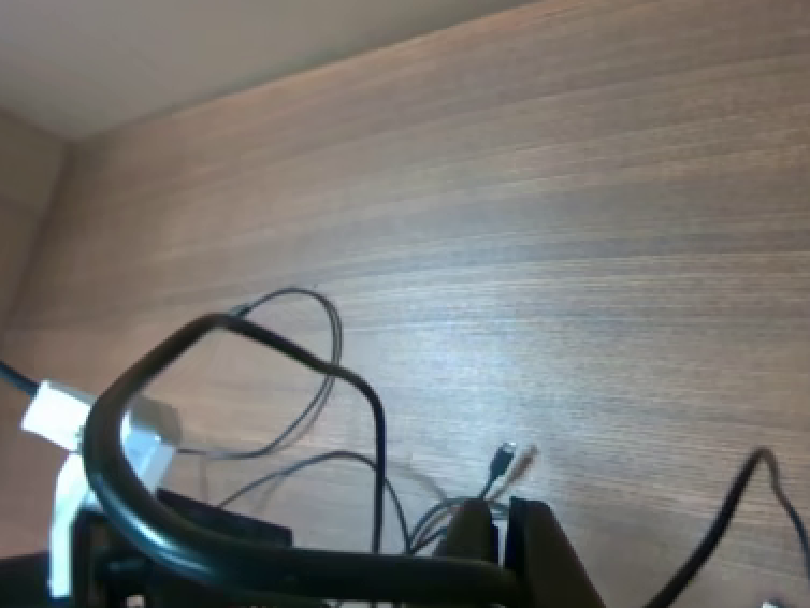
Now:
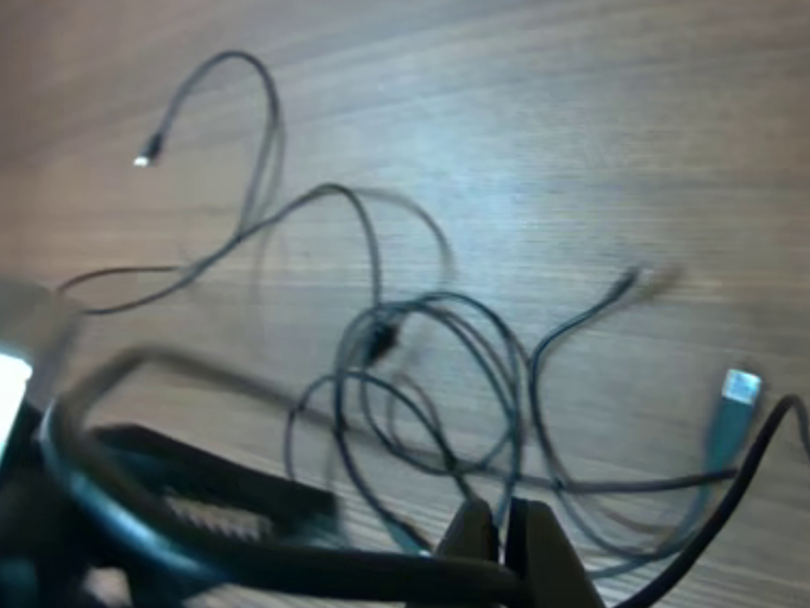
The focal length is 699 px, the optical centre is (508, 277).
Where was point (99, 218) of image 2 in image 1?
[176, 382]
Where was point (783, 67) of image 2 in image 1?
[807, 332]
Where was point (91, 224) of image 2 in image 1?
[166, 387]
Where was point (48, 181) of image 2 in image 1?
[132, 343]
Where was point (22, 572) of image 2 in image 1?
moved
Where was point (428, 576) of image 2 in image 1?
on the gripper
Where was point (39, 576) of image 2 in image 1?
moved
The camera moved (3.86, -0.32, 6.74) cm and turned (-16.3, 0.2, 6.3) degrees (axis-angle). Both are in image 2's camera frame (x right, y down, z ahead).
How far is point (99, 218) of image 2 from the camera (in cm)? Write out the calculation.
Same point in image 1: (176, 382)
Lens distortion: small
Corrected for the turn = (176, 382) rotated by (16.3, -0.2, -6.3) degrees = (179, 218)
Parallax in x = 179 − 99 = 80 px
Pixels from centre = 179 − 508 = -329 px
Depth = (focal length × move right − pixels from centre × move ahead) ÷ parallax = (699 × 3.86 − (-329) × 6.74) ÷ 80 = (2698.14 − (-2217.46)) ÷ 80 = 4915.6 ÷ 80 = 61.4 cm
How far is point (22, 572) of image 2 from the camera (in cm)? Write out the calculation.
Same point in image 1: it moved, so can't triangulate
Estimated depth ≈ 16.1 cm
